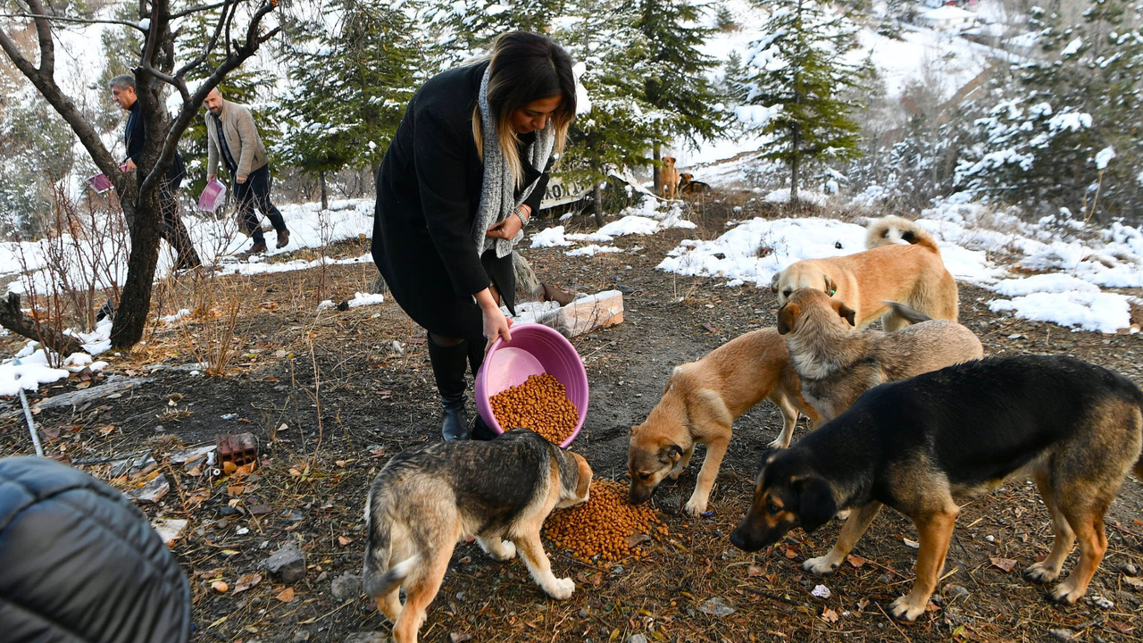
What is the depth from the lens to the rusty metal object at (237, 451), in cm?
378.5
